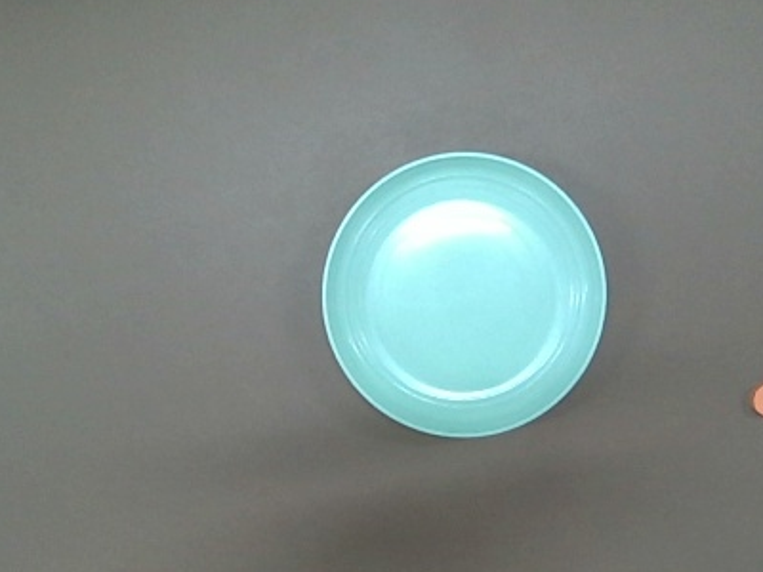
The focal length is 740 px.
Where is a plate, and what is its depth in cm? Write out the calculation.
Location: (464, 281)
Opposite edges: (323, 294), (605, 294)
Size in the image = 605 − 323 = 282 px
Real size ≈ 19.6 cm
Depth = focal length × real size / size in the image = 740 × 19.6 / 282 = 51.4 cm
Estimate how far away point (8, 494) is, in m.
0.554
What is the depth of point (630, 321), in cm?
54.0
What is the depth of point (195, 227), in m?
0.526
